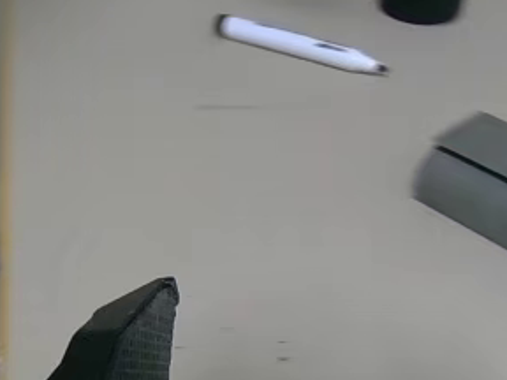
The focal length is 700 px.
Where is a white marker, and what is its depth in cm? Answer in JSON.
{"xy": [249, 32], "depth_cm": 43.2}
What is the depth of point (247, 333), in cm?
26.2
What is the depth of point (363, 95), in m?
0.40
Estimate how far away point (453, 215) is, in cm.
31.9
